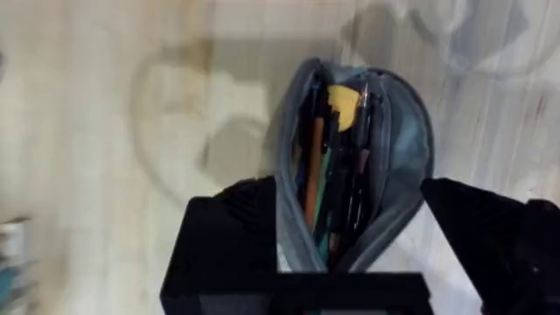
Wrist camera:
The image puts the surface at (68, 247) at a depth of 0.335 metres.
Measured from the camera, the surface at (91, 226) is 0.332 metres away.
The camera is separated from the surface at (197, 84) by 0.310 metres.
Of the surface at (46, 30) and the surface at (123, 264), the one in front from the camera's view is the surface at (46, 30).
